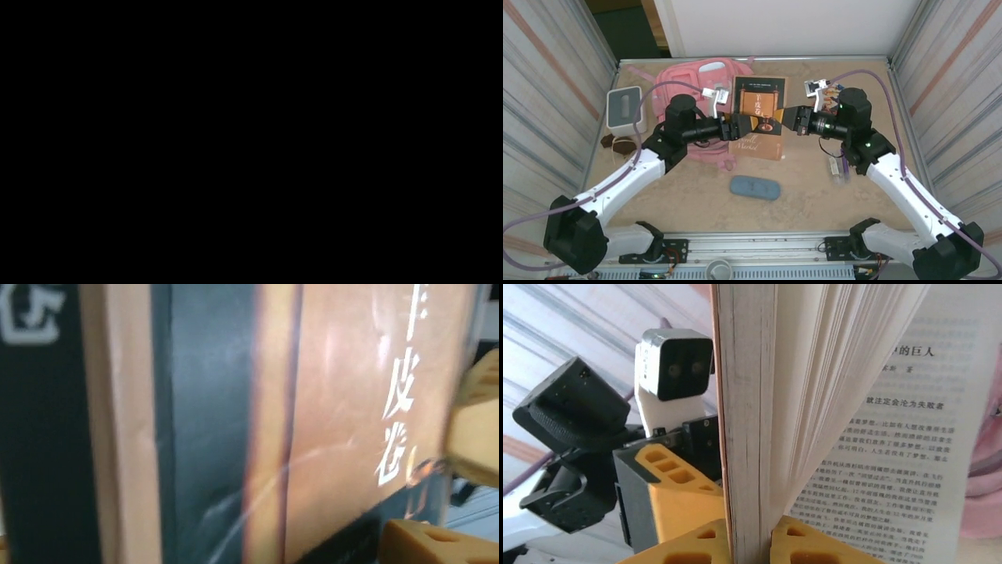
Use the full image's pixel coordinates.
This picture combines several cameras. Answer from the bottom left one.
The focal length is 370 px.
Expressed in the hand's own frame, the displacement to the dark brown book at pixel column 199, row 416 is 0 cm to the left, 5 cm up and 3 cm back.
